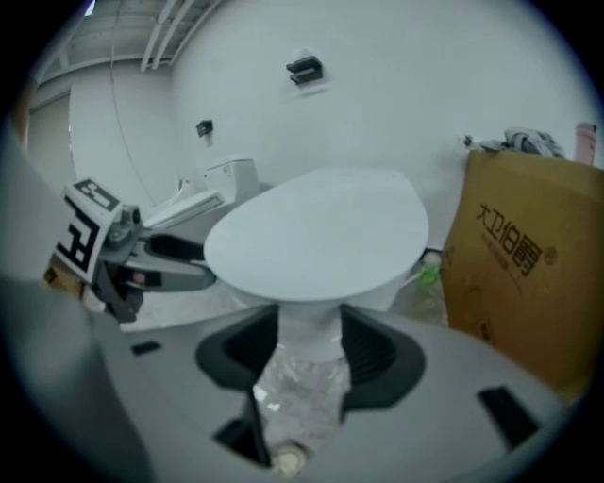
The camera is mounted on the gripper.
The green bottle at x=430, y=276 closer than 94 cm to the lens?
Yes.

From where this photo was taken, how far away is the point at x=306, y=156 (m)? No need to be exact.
0.80 m.

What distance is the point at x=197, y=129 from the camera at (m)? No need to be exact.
1.01 m.

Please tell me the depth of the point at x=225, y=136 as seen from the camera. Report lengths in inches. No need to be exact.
40 in.

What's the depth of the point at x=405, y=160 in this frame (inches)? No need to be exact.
22 in.

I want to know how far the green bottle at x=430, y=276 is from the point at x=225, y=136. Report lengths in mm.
1809 mm.

